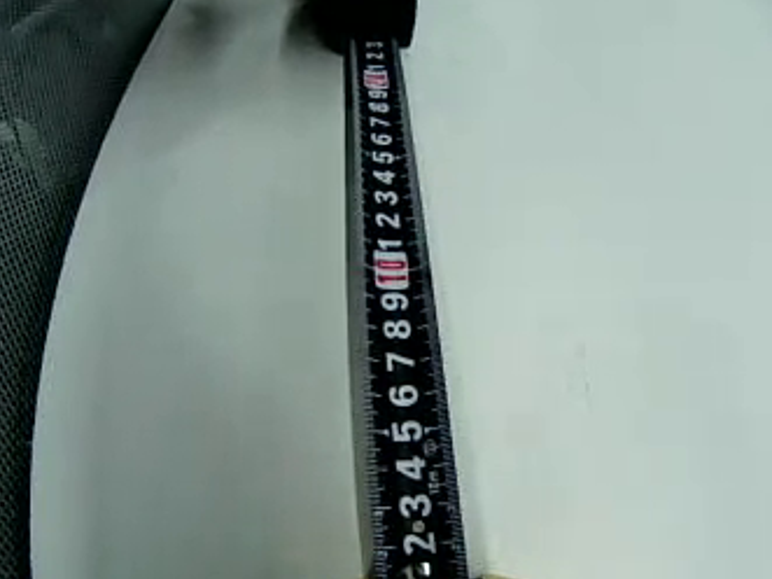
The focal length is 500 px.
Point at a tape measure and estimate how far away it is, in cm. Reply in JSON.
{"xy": [404, 440], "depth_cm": 13.0}
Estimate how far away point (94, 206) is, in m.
0.183
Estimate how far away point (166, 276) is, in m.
0.166
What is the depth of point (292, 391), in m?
0.148
